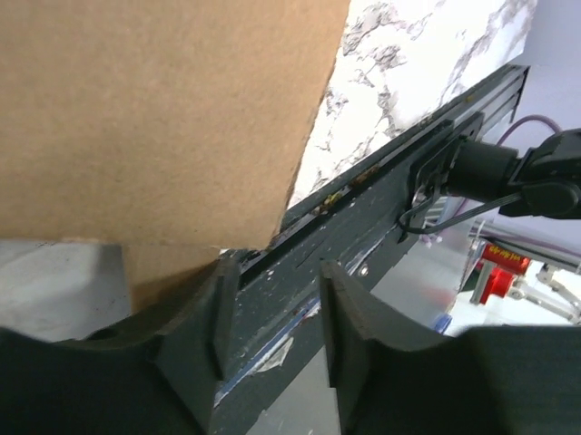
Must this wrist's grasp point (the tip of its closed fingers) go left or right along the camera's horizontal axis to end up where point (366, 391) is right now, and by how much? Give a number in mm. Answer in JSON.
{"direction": "right", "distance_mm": 20}

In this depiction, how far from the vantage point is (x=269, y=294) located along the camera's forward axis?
0.712 ft

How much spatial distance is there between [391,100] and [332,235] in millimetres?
104

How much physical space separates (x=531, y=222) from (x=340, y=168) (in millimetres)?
564

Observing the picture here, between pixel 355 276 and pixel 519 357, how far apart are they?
0.908 feet

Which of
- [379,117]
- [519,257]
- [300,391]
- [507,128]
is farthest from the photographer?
[519,257]

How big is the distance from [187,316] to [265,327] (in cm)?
14.7

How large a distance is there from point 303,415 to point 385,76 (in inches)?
11.69

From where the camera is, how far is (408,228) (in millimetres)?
334

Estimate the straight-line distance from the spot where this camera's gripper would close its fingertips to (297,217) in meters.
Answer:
0.085

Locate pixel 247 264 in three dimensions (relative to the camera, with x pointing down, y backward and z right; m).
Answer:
(0.024, -0.205, -0.027)

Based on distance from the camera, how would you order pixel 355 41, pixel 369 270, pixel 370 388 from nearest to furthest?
pixel 370 388
pixel 355 41
pixel 369 270

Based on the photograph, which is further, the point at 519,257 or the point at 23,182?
the point at 519,257

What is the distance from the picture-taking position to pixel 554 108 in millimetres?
565

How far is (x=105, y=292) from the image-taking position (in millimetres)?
127

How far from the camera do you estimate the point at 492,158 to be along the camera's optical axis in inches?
13.90

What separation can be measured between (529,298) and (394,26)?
1.413 meters

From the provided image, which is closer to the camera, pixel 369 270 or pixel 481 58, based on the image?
pixel 369 270

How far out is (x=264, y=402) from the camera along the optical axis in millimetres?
254

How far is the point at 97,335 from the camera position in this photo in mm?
72

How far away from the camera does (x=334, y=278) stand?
11.6 centimetres

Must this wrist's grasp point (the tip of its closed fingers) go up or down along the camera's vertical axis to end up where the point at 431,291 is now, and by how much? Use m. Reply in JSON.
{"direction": "down", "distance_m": 0.101}

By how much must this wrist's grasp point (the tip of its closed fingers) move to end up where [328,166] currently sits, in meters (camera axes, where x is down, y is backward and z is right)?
(-0.052, -0.066, 0.028)

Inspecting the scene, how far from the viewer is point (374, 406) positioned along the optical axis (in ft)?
0.206

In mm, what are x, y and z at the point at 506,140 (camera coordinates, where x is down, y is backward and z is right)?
(-145, -629, 379)

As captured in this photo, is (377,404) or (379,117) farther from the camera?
(379,117)

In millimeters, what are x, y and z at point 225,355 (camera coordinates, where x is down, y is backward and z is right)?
(49, -129, -25)
